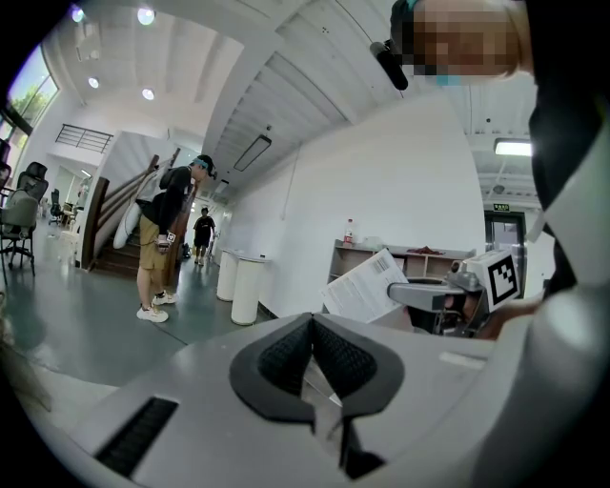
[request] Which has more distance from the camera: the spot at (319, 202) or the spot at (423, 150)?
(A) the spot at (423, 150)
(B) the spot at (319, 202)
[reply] B
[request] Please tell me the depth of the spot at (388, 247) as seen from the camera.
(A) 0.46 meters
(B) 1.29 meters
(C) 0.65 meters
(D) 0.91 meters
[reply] D
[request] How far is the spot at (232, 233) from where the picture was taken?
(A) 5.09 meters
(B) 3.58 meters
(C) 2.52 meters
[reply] B
